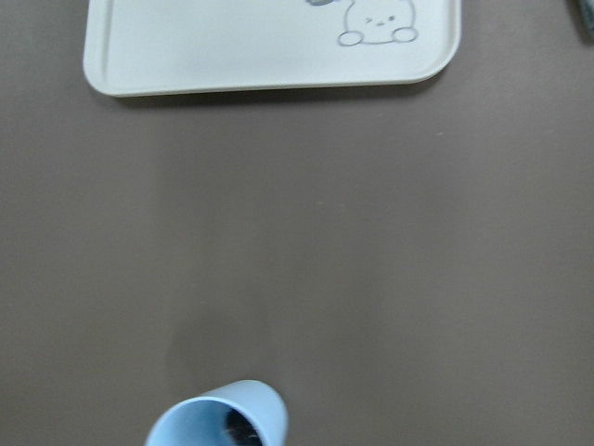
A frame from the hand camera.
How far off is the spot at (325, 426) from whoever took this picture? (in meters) 0.309 meters.
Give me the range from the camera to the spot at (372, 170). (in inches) 12.7 inches.
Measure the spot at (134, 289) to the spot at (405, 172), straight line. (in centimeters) 23.3 centimeters.
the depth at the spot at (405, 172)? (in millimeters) 318 millimeters.
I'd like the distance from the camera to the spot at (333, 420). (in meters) 0.309 meters.
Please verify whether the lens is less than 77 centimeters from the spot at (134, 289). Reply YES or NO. YES.
